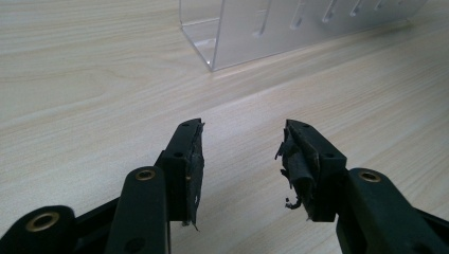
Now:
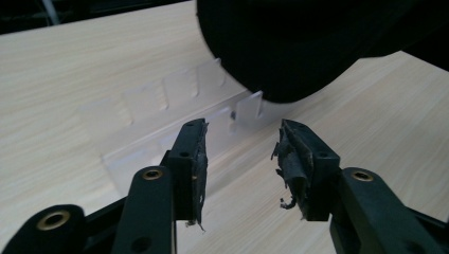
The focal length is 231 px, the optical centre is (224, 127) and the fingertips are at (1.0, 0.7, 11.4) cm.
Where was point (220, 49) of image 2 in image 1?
out of view
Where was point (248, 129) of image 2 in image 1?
[324, 29]
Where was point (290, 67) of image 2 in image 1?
out of view
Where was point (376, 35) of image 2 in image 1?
out of view
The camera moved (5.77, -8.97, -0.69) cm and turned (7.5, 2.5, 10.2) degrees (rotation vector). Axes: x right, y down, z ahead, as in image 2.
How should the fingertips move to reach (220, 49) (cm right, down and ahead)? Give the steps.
Same point in image 1: out of view, so can't triangulate
Depth ≈ 24.0 cm
Right of the camera = (x - centre x) * depth / focal length = (220 - 224) * 24.0 / 231 = -0.4 cm
Down from the camera = (y - centre y) * depth / focal length = (49 - 127) * 24.0 / 231 = -8.1 cm
From the fingertips = (right, down, depth) - fingertips = (-0.4, -8.1, 24.0) - (1.0, 0.7, 11.4) = (-1.4, -8.8, 12.6) cm
Between the fingers? no
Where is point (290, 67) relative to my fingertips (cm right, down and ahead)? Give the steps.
Same point in image 1: out of view, so can't triangulate
Depth ≈ 20.8 cm
Right of the camera = (x - centre x) * depth / focal length = (290 - 224) * 20.8 / 231 = 5.9 cm
Down from the camera = (y - centre y) * depth / focal length = (67 - 127) * 20.8 / 231 = -5.4 cm
From the fingertips = (right, down, depth) - fingertips = (5.9, -5.4, 20.8) - (1.0, 0.7, 11.4) = (4.9, -6.1, 9.4) cm
Between the fingers? no
